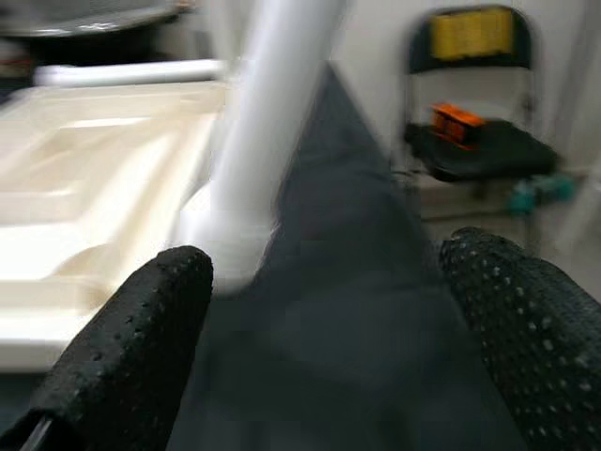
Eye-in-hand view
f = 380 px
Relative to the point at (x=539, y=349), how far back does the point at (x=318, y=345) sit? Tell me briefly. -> Roughly 18.6 centimeters farther from the camera.
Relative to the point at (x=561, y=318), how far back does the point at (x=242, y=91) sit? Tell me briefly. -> Roughly 10.8 centimeters farther from the camera.
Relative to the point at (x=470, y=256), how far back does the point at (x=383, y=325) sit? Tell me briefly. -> Roughly 17.3 centimeters farther from the camera.
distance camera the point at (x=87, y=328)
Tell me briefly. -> The depth is 6.5 centimeters.
